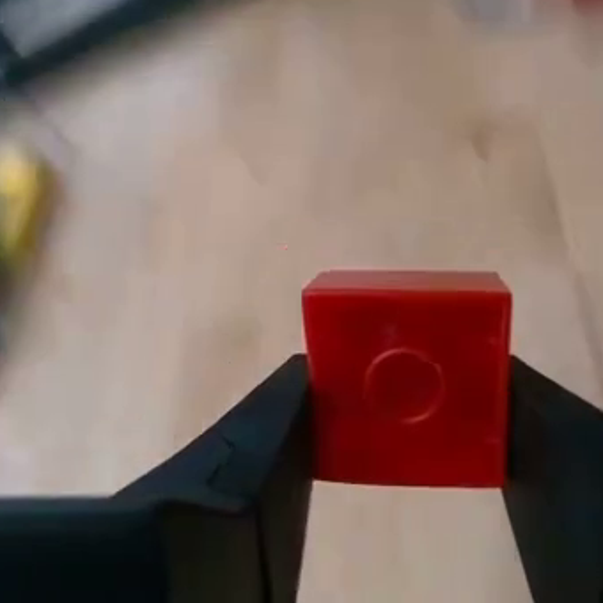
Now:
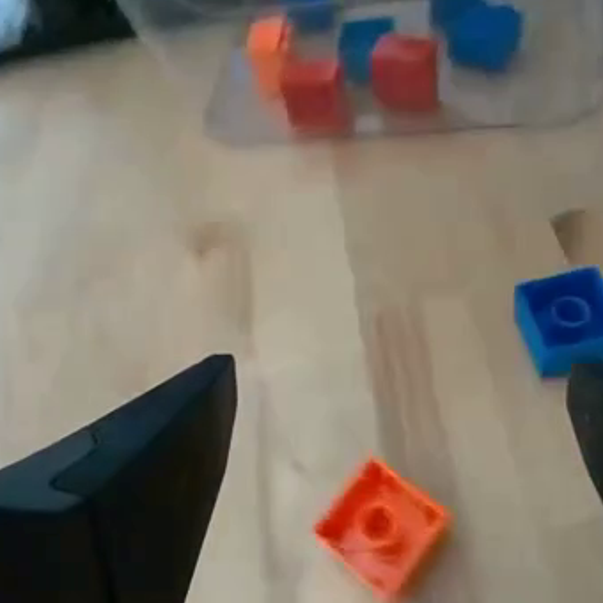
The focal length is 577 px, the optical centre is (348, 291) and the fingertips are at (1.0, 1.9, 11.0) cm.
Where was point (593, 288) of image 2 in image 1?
out of view
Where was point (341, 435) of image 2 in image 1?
out of view
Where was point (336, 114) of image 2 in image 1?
out of view
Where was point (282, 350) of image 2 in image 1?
[602, 245]
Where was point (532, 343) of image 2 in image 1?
out of view
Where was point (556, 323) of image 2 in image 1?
out of view
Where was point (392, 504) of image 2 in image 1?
out of view
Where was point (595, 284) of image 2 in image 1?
out of view
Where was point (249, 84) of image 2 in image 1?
out of view
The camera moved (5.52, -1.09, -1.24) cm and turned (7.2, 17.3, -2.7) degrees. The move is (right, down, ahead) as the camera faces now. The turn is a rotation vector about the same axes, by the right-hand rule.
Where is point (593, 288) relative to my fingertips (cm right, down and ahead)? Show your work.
In image 1: out of view, so can't triangulate
Depth by eye ≈ 21.8 cm
Right of the camera = (x − centre x) × depth ÷ focal length = (593 − 348) × 21.8 ÷ 577 = 9.3 cm
Down from the camera = (y − centre y) × depth ÷ focal length = (288 − 291) × 21.8 ÷ 577 = -0.1 cm
From the fingertips = (right, down, depth) − fingertips = (9.3, -0.1, 21.8) − (1.0, 1.9, 11.0) = (8.3, -2.0, 10.8) cm
Between the fingers? no
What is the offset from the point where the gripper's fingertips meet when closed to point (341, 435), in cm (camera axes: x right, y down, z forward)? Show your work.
In image 1: out of view, so can't triangulate
Depth by eye ≈ 22.1 cm
Right of the camera = (x − centre x) × depth ÷ focal length = (341 − 348) × 22.1 ÷ 577 = -0.3 cm
Down from the camera = (y − centre y) × depth ÷ focal length = (435 − 291) × 22.1 ÷ 577 = 5.5 cm
From the fingertips = (right, down, depth) − fingertips = (-0.3, 5.5, 22.1) − (1.0, 1.9, 11.0) = (-1.3, 3.6, 11.1) cm
Between the fingers? no
